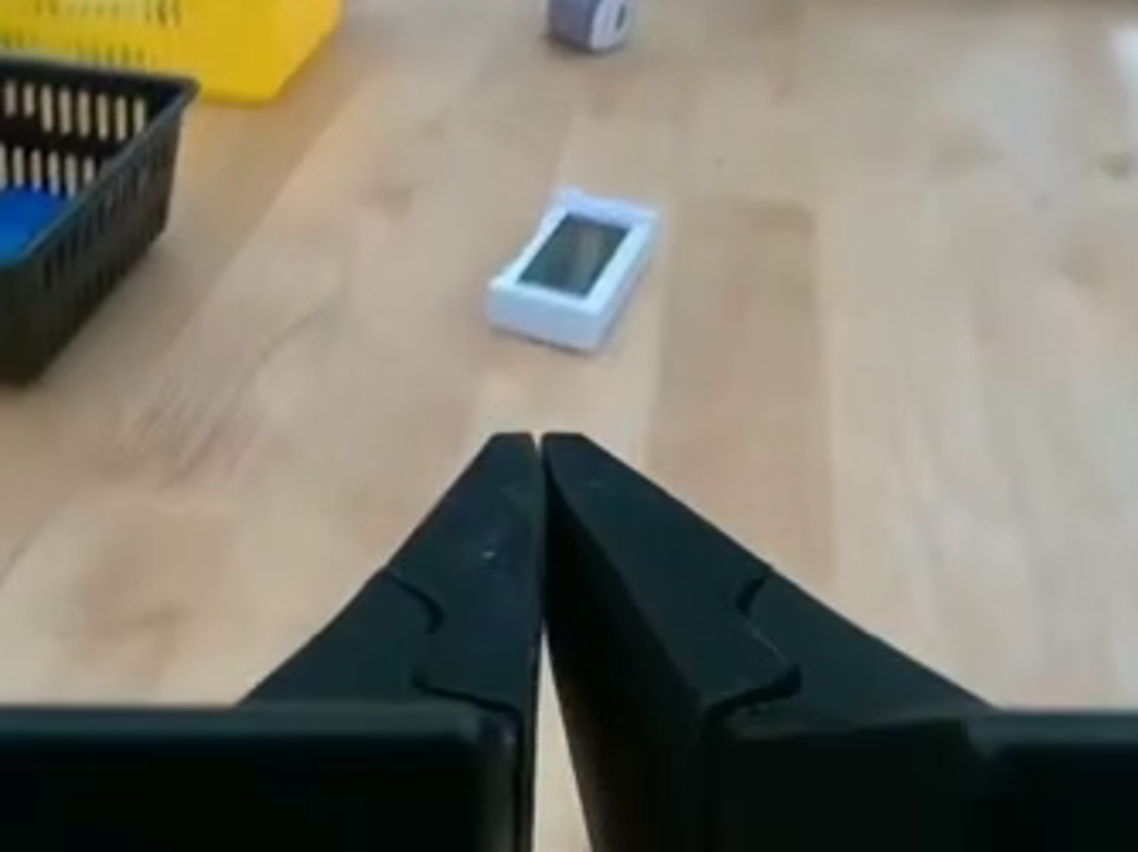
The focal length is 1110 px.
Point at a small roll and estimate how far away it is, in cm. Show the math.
Position in the image: (587, 8)
Endpoints: (546, 10), (632, 10)
Apparent span = 632 - 546 = 86 px
Actual span ≈ 3.8 cm
Distance = focal length × actual span / apparent span = 1110 × 3.8 / 86 = 49.0 cm
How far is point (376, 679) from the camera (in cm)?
6.0
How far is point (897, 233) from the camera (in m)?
0.383
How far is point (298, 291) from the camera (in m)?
0.352
